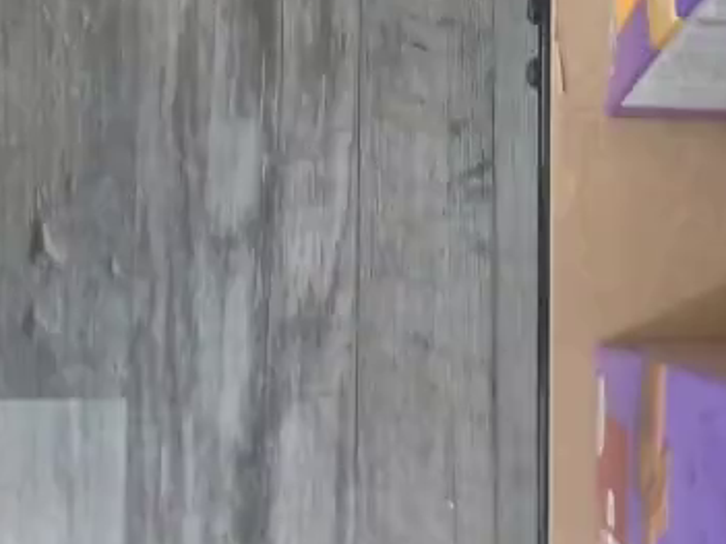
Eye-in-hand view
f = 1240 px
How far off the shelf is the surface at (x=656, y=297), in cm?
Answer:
approx. 0.0 cm
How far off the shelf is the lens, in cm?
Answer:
approx. 36.5 cm
